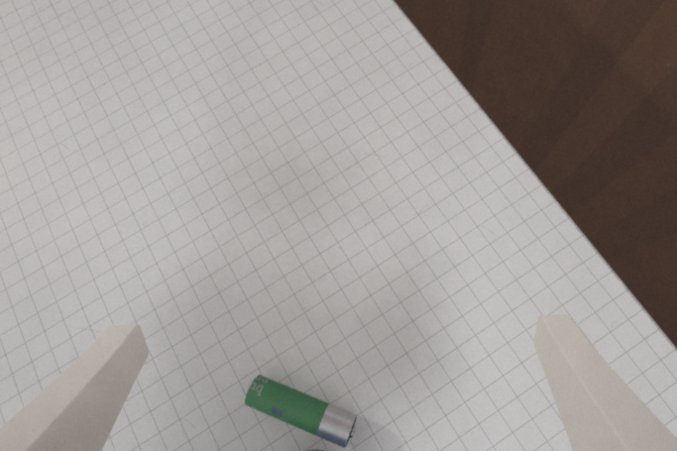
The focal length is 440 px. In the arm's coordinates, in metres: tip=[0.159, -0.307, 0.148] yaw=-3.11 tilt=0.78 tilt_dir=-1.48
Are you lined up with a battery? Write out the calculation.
Battery: pixel (301, 410)
Going straight down, the gripper lands at: (372, 338)
Gap right in the picture ≈ -0.031 m
Gap up in the picture ≈ -0.030 m
Picture right, in the arm's axes = (cos(yaw), sin(yaw)) = (cos(-3.11), sin(-3.11)) = (-1.000, -0.032)
Picture up, in the arm's axes = (-sin(yaw), cos(yaw)) = (0.032, -1.000)
Move = gap right × picture right + gap up × picture up = -0.031 × (-1.000, -0.032) + (-0.030) × (0.032, -1.000) = (0.030, 0.031) m
New position = tip + move = (0.159, -0.307) + (0.030, 0.031) = (0.189, -0.276) m
Distance to move = √(0.030² + 0.031²) = 0.043 m
Lined up (within 0.02 m)? 0.043 ≥ 0.02, so no
